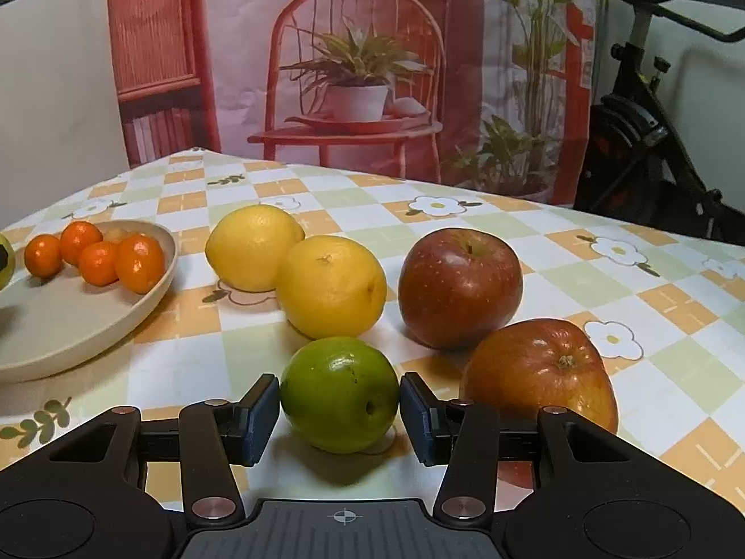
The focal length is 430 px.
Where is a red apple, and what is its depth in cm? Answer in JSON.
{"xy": [461, 280], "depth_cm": 19.3}
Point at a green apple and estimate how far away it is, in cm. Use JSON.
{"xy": [338, 385], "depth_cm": 13.3}
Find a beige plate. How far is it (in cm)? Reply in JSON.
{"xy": [38, 328], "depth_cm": 23.6}
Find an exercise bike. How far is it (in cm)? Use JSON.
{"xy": [635, 141], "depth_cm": 94.5}
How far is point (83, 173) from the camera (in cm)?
106.3
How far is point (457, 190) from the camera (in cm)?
44.9
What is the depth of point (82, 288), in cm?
27.9
